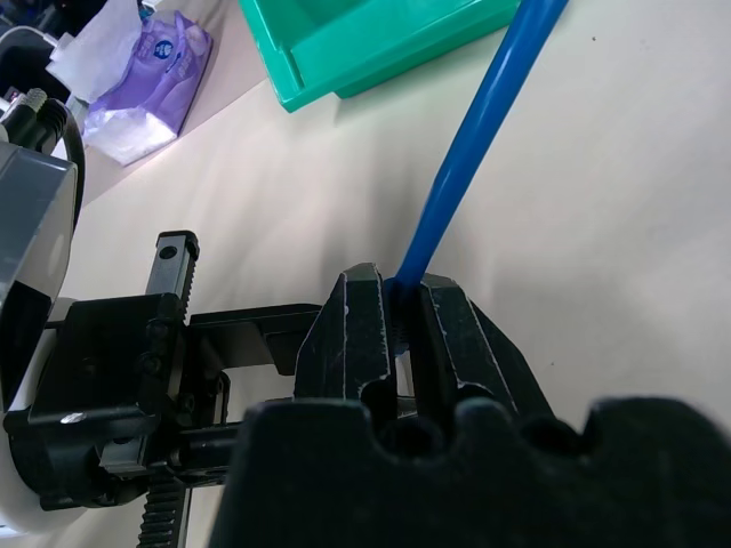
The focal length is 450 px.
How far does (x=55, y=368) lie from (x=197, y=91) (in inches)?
12.92

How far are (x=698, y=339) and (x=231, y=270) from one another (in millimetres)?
194

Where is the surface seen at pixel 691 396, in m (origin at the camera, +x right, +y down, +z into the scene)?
(0.074, 0.028, 0.099)

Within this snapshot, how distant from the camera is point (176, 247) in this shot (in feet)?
0.480

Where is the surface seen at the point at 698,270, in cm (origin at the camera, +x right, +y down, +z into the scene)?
(8.4, -0.1, 10.9)

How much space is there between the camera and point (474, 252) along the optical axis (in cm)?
15.0

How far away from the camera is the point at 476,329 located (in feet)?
0.269

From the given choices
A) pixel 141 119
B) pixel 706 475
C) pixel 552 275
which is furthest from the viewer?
pixel 141 119

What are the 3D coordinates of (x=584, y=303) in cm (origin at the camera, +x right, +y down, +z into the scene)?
(6.1, 0.8, 12.2)

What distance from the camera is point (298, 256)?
0.205 m

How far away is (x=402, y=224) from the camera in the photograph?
0.176 meters

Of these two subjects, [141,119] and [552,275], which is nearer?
[552,275]

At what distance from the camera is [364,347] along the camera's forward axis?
71 millimetres

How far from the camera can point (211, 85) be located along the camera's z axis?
359 millimetres

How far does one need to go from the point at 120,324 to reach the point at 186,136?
0.267 metres

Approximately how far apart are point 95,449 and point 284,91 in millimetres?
159

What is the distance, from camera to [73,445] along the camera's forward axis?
0.102 meters

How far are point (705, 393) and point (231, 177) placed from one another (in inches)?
9.76

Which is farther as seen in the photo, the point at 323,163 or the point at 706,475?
the point at 323,163

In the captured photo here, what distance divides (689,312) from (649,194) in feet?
0.119

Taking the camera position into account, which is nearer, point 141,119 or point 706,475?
point 706,475

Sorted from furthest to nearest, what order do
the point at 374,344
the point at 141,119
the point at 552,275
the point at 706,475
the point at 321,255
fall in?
1. the point at 141,119
2. the point at 321,255
3. the point at 552,275
4. the point at 374,344
5. the point at 706,475

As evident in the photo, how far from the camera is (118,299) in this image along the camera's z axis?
12.3 cm
